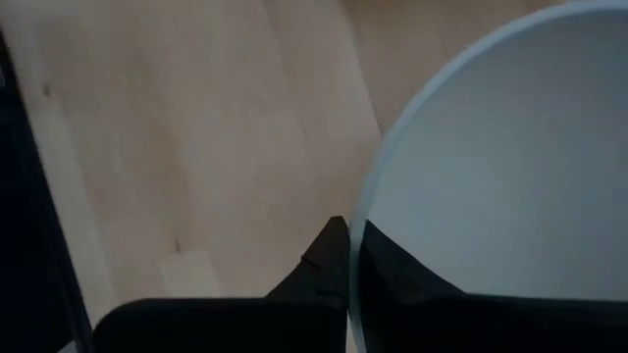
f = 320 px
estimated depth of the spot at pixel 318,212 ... 19 centimeters
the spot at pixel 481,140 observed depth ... 11 centimeters
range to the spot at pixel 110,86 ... 22 centimeters
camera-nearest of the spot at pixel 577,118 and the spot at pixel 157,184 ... The spot at pixel 577,118
